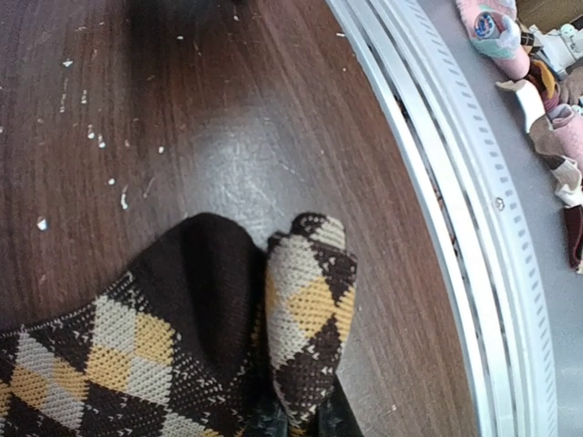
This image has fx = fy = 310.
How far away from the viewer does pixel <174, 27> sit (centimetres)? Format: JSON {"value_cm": 11.5}
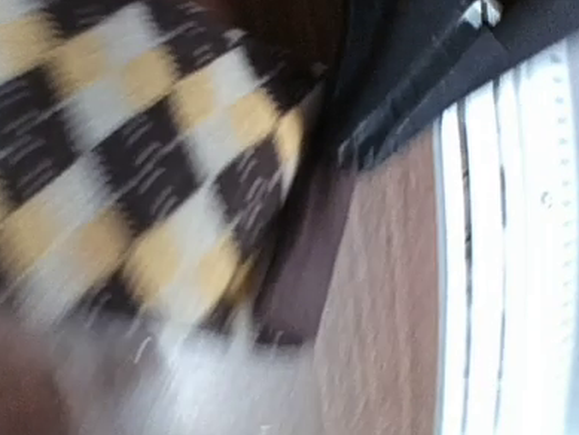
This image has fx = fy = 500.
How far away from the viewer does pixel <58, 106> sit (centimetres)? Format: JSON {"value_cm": 10.3}
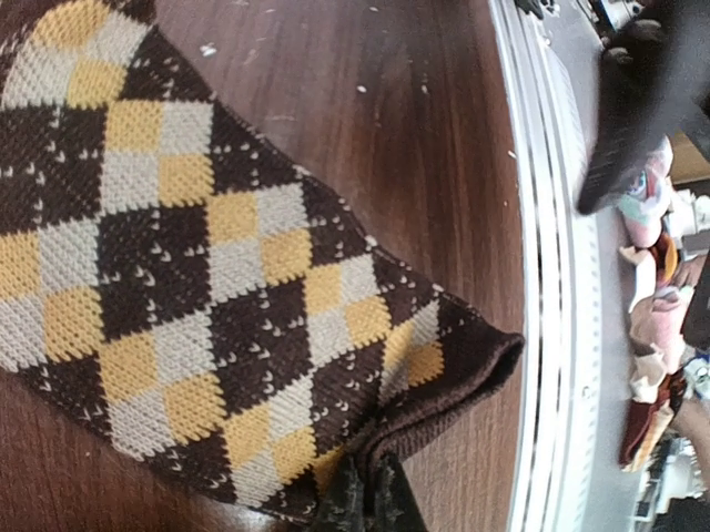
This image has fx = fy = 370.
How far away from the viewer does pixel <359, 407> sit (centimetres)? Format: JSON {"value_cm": 9.4}
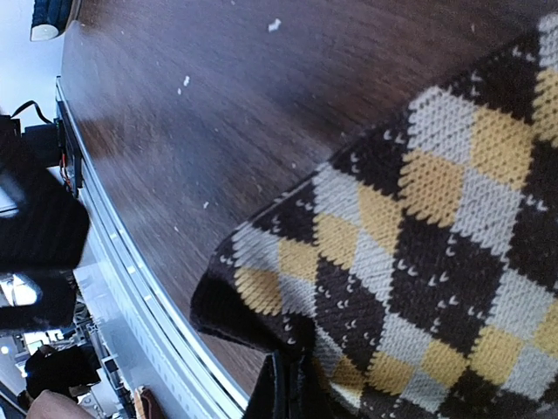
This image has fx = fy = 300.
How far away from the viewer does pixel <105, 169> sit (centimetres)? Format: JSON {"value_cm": 21.4}
